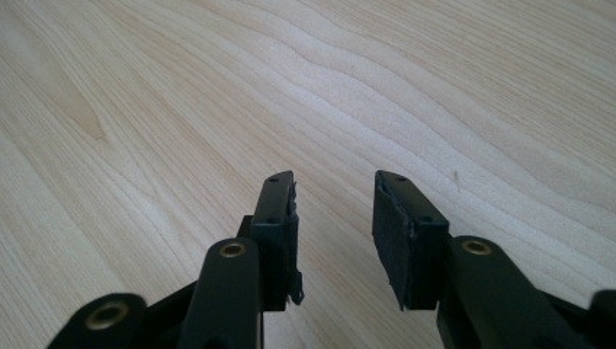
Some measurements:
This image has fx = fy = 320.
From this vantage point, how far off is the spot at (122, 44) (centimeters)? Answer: Somewhere near 19.4 centimeters.
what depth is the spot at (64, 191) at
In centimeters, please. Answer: Depth: 16.7 centimeters.
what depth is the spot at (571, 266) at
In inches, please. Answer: About 5.0 inches from the camera.
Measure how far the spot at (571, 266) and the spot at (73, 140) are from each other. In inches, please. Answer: That's roughly 9.8 inches.
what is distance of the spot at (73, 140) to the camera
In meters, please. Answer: Estimated at 0.176 meters.
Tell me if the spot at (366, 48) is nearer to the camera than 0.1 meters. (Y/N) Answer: N
